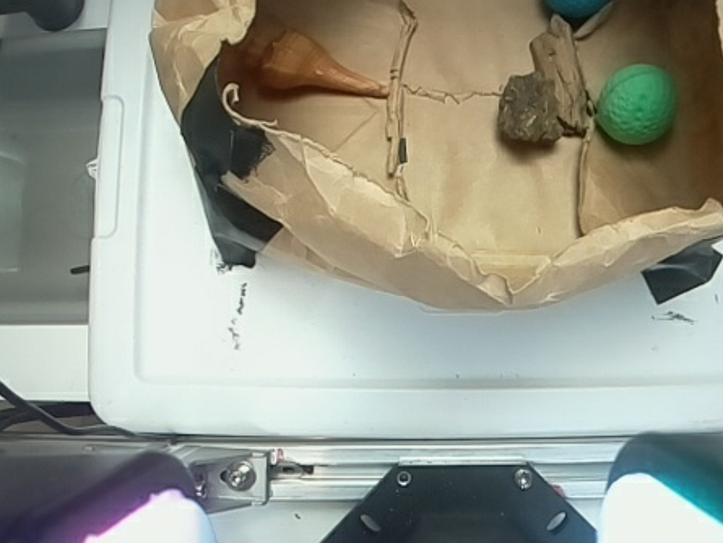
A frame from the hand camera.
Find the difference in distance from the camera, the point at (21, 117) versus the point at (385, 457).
Around 8.0 cm.
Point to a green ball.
(637, 106)
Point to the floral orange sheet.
Not visible.
